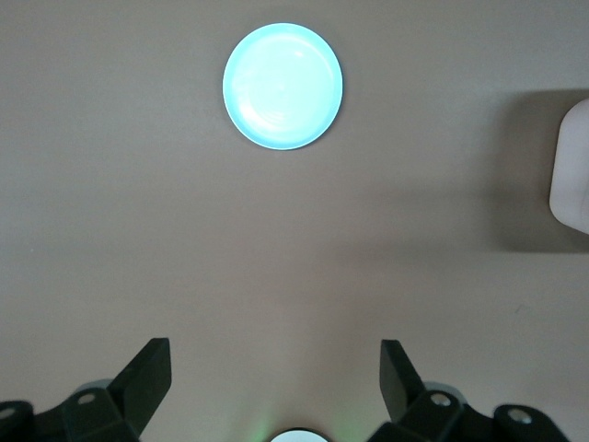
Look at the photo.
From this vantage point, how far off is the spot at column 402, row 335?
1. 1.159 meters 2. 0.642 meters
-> 2.
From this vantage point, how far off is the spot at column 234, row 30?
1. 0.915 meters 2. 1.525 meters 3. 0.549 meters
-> 3.
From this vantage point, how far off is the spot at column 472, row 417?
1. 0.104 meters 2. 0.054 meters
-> 1.
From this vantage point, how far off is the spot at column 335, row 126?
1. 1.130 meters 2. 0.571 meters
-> 2.
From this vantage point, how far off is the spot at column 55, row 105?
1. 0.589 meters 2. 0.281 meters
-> 1.
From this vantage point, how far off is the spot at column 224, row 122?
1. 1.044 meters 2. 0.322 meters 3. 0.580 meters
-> 3.
